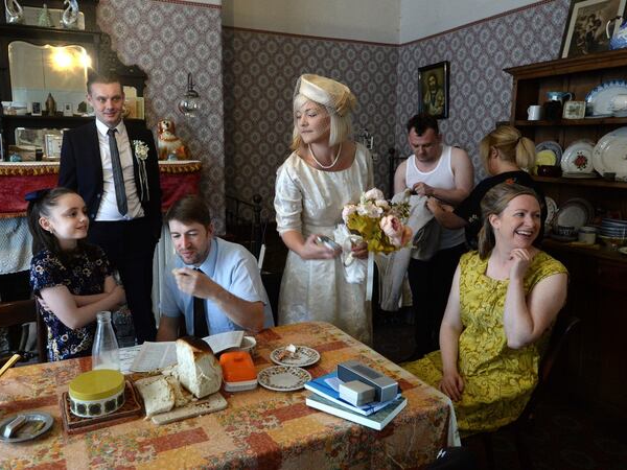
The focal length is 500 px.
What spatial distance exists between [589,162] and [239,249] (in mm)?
2645

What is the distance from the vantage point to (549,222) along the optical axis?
349cm

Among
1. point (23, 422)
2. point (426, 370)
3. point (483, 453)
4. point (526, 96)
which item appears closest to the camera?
point (23, 422)

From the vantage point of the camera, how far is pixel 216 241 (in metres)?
1.89

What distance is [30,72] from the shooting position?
3691 mm

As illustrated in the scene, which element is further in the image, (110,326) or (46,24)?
(46,24)

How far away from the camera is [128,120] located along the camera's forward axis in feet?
12.8

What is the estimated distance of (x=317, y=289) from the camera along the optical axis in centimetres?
207

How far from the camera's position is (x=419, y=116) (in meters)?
3.10

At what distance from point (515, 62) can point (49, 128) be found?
3816 mm

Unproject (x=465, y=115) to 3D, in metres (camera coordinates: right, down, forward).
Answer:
(1.43, -1.13, 4.84)

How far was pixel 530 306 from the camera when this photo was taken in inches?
71.6

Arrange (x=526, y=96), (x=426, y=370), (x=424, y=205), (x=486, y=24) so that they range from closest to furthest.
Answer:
(x=426, y=370)
(x=424, y=205)
(x=526, y=96)
(x=486, y=24)

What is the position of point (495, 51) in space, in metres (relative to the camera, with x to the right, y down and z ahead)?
(1.57, -1.59, 4.46)

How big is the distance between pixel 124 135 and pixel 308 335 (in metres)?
1.75

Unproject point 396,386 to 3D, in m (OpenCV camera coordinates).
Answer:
(0.21, 0.39, 1.30)

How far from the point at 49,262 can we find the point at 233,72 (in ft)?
11.3

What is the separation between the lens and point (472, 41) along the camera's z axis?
184 inches

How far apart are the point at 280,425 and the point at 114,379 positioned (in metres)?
0.45

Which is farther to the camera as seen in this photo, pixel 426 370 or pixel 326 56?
pixel 326 56

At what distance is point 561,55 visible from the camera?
373 cm

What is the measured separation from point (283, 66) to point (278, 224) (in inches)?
134

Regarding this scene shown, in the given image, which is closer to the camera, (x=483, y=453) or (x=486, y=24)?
(x=483, y=453)
